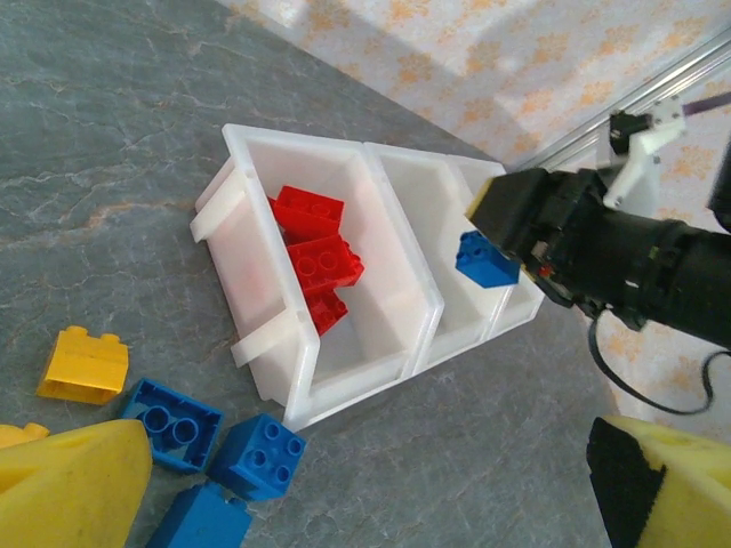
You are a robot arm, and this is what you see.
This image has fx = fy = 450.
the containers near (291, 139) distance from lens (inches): 11.7
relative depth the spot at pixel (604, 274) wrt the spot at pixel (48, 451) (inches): 7.1
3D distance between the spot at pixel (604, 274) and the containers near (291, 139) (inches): 8.3
